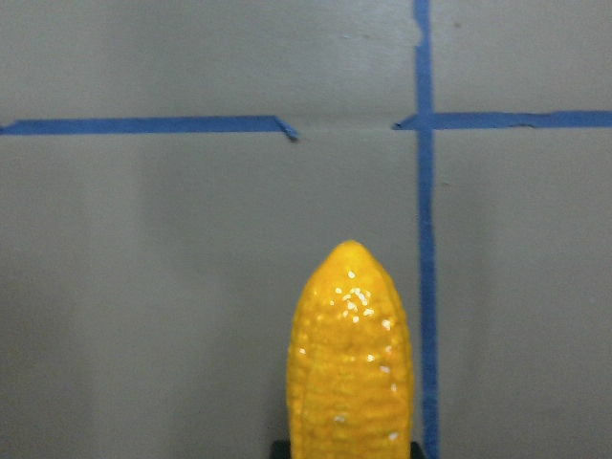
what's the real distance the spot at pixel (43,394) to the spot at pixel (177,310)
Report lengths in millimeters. 95 millimeters
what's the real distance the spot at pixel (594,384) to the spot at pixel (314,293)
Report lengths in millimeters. 196 millimeters
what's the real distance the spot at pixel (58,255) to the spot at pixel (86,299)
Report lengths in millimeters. 30 millimeters
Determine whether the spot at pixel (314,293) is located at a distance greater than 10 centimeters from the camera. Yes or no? yes
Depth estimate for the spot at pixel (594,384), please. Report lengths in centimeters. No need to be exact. 24 centimeters
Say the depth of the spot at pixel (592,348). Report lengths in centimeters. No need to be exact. 24 centimeters
